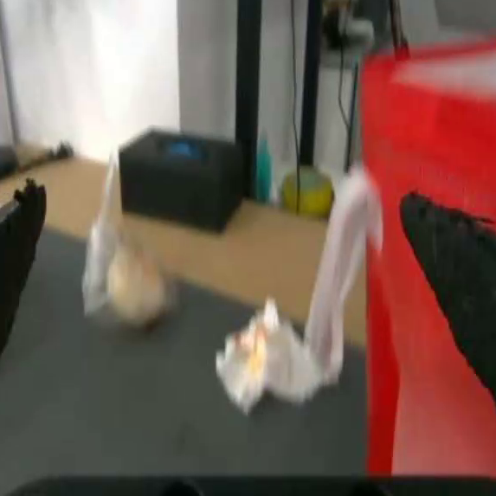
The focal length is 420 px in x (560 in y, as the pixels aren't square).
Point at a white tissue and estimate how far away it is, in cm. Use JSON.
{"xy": [264, 357], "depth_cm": 45.9}
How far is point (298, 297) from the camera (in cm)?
59.2
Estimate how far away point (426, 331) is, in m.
0.18
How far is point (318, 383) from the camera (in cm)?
45.7
